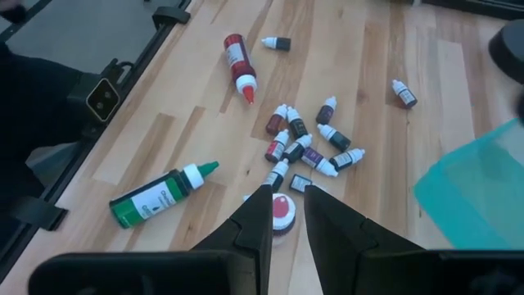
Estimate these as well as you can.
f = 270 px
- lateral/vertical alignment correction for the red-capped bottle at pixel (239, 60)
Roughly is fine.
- left by 4 centimetres and up by 4 centimetres
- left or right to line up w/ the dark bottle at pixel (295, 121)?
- right
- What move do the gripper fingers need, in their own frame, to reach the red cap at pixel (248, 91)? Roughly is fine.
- left by 3 centimetres, up by 0 centimetres and forward by 27 centimetres
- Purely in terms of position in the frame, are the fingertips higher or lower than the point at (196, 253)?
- higher
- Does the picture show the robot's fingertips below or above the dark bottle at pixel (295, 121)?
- below
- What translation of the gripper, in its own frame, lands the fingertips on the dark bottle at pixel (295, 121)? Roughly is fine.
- right by 3 centimetres, down by 3 centimetres and forward by 25 centimetres
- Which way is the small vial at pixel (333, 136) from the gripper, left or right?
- right
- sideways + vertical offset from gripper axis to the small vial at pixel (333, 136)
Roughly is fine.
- right by 8 centimetres and down by 5 centimetres
